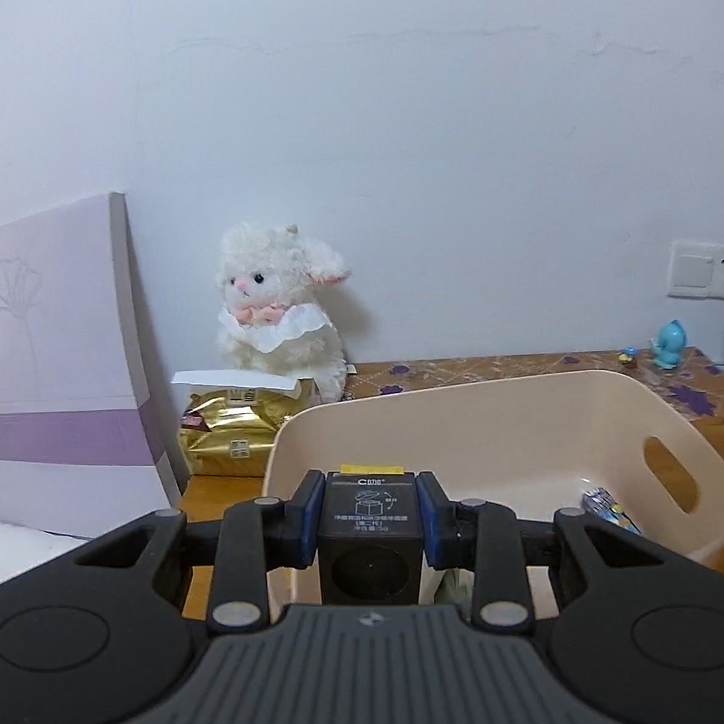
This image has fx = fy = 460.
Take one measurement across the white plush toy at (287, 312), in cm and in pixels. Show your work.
Real size ≈ 12.5 cm
Endpoints: (221, 310), (326, 314)
Size in pixels = √((326 − 221)² + (314 − 310)²) = 105 px
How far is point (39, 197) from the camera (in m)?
0.52
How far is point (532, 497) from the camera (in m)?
0.39
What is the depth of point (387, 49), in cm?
45.5
